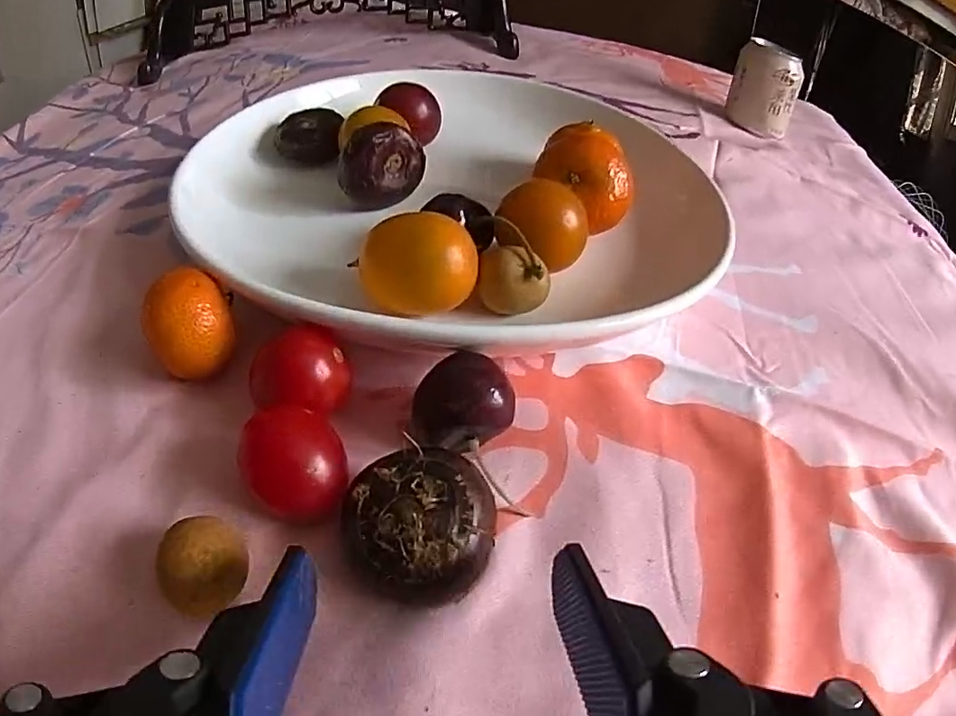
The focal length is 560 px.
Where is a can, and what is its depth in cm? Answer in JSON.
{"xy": [765, 87], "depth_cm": 36.1}
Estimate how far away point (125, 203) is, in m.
0.258
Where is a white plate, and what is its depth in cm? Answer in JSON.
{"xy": [259, 222], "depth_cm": 23.1}
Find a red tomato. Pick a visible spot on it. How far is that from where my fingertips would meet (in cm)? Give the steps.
Where the fingertips would meet: at (439, 570), depth ≈ 12.9 cm
Red tomato: at (289, 453), depth ≈ 13.8 cm
Ahead = object depth - fingertip depth = 13.8 - 12.9 = 0.9 cm
Right of the fingertips ≈ -3.8 cm
Down from the fingertips ≈ -2.7 cm
Distance = sqrt(ahead^2 + right^2 + down^2) = sqrt(0.9^2 + (-3.8)^2 + (-2.7)^2) = 4.7 cm
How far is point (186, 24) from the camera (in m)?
0.443
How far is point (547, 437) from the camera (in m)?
0.172
